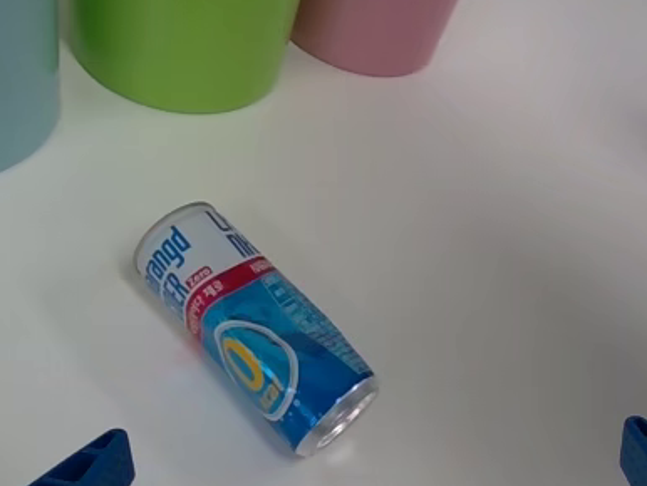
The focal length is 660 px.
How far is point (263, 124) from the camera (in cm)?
46.6
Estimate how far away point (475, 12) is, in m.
0.665
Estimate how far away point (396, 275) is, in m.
0.417
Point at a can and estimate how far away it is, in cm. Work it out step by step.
Pixel: (277, 347)
Edges: (165, 218), (346, 427)
Apparent span = √((346 − 165)² + (427 − 218)²) = 276 px
Actual span ≈ 13.6 cm
Depth = focal length × actual span ÷ apparent span = 660 × 13.6 ÷ 276 = 32.5 cm
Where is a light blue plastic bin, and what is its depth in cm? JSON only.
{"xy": [20, 39], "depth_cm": 32.7}
